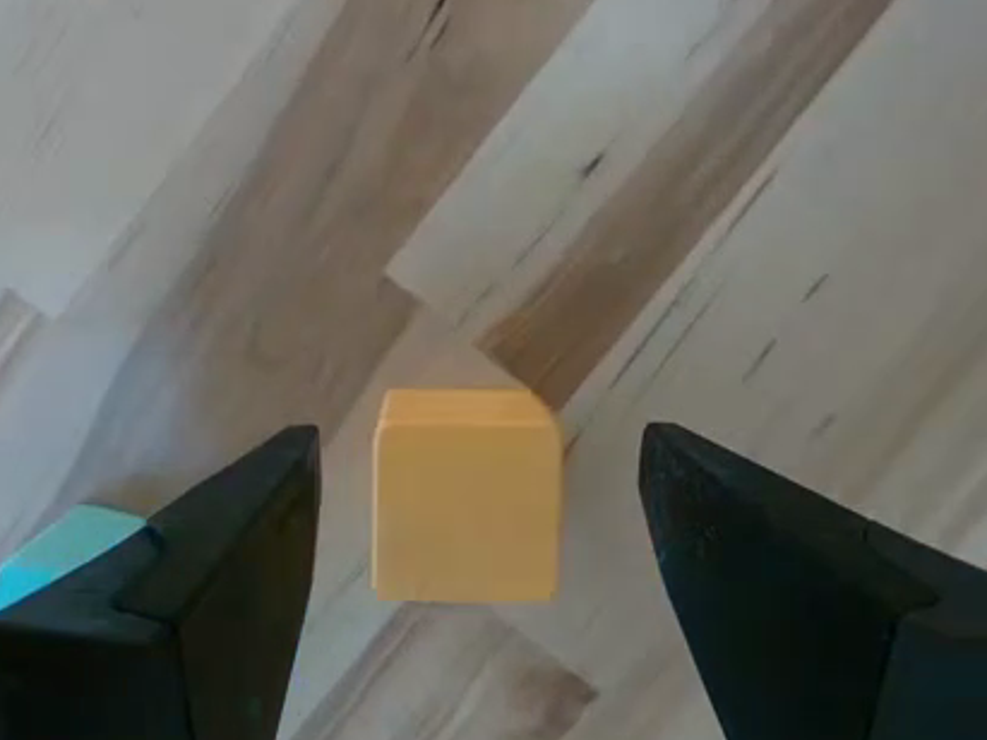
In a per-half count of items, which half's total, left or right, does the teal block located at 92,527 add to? Left.
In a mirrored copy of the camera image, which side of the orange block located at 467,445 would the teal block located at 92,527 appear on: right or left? Right.
